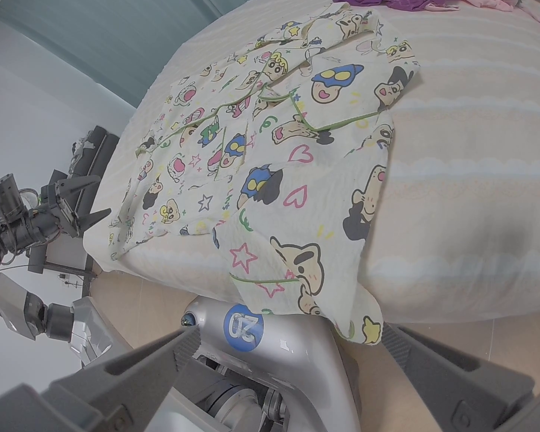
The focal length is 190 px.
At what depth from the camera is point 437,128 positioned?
12.4 cm

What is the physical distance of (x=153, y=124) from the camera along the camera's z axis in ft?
1.598

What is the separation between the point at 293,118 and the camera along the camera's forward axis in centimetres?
18.1

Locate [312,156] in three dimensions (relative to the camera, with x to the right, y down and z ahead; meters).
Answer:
(0.035, -0.050, 0.157)

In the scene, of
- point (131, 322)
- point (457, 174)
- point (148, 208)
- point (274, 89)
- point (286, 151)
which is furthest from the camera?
point (131, 322)

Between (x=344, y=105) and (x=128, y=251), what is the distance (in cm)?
41.3

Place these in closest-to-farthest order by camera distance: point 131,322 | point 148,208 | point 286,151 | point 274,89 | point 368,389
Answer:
point 286,151 → point 274,89 → point 148,208 → point 368,389 → point 131,322

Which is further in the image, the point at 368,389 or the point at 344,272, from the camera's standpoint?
the point at 368,389

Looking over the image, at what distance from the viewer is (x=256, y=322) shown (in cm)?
32.3

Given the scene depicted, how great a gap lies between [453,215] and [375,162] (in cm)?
6.9

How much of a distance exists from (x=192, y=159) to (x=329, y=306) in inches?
10.65

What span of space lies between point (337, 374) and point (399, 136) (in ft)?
1.173

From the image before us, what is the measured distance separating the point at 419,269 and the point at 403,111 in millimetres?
141

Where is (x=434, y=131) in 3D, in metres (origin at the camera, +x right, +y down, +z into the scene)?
(0.137, -0.076, 0.124)

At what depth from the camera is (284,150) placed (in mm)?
171

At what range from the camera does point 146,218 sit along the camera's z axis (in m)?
0.295

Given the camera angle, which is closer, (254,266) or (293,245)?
(293,245)

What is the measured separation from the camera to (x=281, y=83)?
0.244m

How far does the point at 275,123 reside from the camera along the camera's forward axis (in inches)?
7.45

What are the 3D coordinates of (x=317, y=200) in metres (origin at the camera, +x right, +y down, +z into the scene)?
(0.035, -0.012, 0.139)

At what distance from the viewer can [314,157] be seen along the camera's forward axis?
0.513 feet

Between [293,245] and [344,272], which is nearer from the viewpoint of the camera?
[344,272]

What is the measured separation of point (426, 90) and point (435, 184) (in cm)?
11.1
